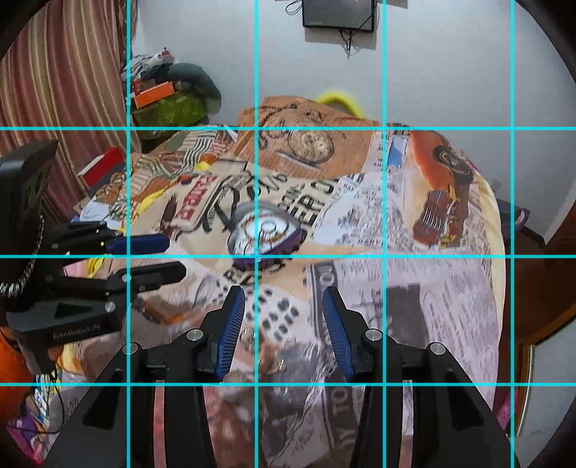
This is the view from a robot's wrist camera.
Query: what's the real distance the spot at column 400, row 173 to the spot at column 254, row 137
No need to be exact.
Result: 0.38 metres
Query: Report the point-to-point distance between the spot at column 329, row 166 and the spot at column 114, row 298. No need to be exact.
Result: 0.54 metres
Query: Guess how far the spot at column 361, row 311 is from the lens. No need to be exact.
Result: 0.22 metres
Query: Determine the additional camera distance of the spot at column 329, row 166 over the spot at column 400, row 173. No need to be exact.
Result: 0.13 metres
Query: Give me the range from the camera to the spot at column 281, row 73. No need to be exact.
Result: 1.14 metres
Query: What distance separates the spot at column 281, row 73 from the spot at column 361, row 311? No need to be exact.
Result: 1.46 metres
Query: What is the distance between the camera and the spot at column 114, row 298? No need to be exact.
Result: 0.10 metres
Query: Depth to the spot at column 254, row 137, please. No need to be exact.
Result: 0.55 metres
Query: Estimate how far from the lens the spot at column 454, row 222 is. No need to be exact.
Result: 0.37 metres
